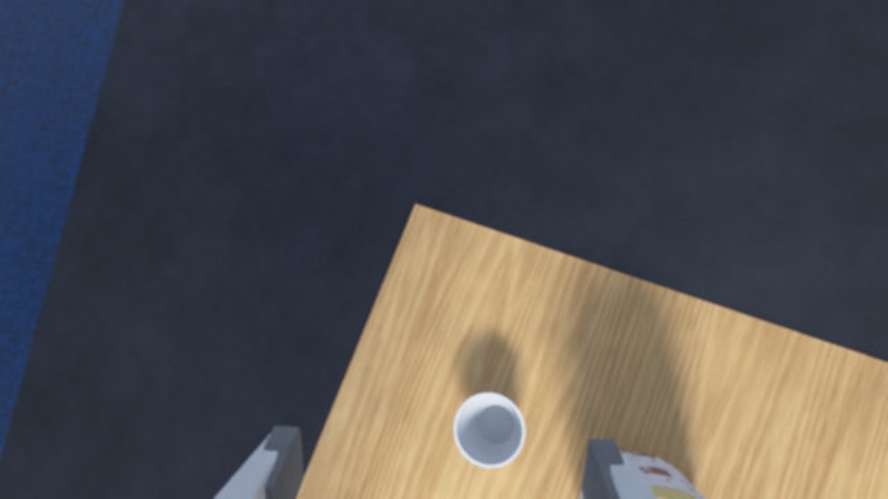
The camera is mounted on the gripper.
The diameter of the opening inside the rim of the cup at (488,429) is 42 mm.
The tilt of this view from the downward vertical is 18 degrees.
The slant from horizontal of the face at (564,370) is 0 degrees.
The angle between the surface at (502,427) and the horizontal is 0 degrees.
